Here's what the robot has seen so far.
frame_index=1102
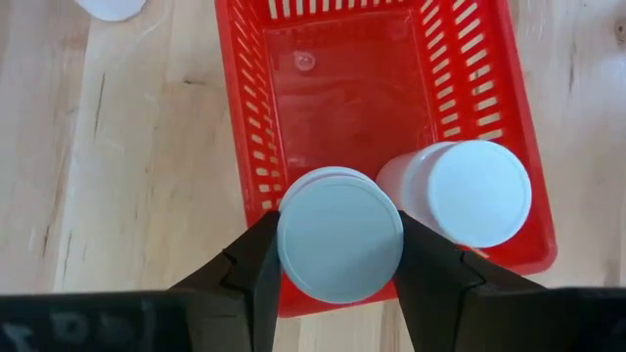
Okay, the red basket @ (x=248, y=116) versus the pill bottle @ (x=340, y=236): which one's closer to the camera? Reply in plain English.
The pill bottle is nearer the lens.
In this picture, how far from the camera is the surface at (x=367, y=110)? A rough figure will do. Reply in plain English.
Looks like 177mm.
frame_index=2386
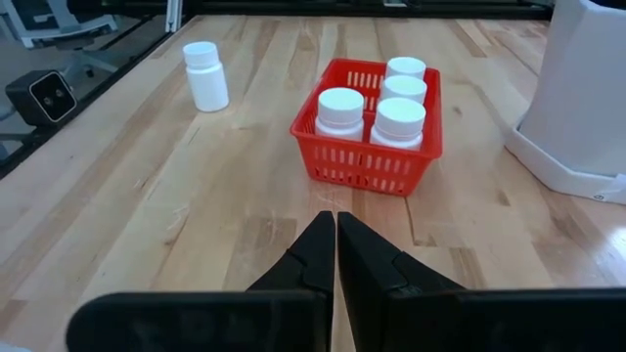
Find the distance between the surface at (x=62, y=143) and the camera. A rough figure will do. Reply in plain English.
Estimated at 329mm.
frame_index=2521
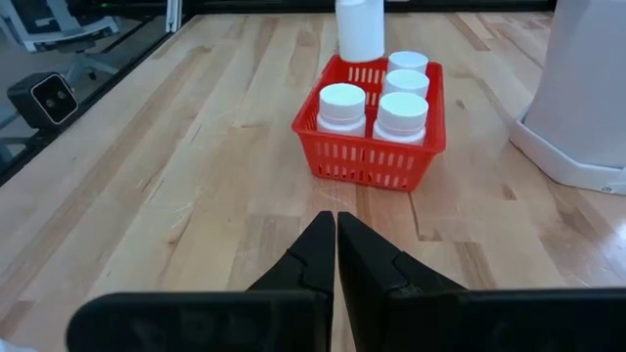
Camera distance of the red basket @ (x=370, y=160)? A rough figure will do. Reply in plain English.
The camera is 241mm from the red basket @ (x=370, y=160).
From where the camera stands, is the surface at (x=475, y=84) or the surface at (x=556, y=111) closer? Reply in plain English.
The surface at (x=556, y=111) is closest.
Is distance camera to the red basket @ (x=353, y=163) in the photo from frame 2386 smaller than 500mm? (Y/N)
Y.
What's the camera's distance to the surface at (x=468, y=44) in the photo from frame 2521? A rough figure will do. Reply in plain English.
Depth: 508mm.
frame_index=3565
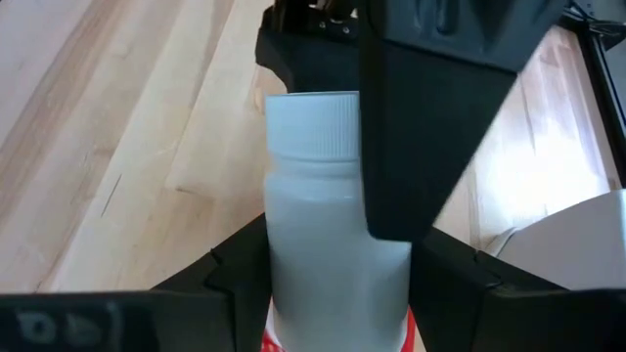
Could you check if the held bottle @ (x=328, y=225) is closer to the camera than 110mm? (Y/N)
Y.
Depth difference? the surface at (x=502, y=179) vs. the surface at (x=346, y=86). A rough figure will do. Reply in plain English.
The surface at (x=502, y=179) is farther by 239mm.
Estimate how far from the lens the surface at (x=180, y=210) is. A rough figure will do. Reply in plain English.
I'd say 257mm.
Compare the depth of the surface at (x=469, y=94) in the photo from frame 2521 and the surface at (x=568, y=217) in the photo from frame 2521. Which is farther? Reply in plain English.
I think the surface at (x=469, y=94) in the photo from frame 2521.
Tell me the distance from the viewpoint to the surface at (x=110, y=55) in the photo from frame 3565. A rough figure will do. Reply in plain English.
Its depth is about 292mm.
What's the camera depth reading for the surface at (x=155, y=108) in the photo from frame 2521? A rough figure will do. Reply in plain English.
I'd say 384mm.
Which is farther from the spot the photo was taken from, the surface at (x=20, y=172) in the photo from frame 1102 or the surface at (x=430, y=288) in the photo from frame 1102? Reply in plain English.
The surface at (x=20, y=172) in the photo from frame 1102 is more distant.
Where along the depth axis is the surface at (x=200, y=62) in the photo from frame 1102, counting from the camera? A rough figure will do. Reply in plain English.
178mm from the camera.
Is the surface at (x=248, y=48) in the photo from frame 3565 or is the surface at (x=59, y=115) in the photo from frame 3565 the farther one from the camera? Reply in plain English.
The surface at (x=248, y=48) in the photo from frame 3565, I'd say.
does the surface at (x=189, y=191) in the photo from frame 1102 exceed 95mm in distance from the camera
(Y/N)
Y.
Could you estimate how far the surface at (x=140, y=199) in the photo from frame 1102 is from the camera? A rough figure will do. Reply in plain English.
Roughly 173mm.
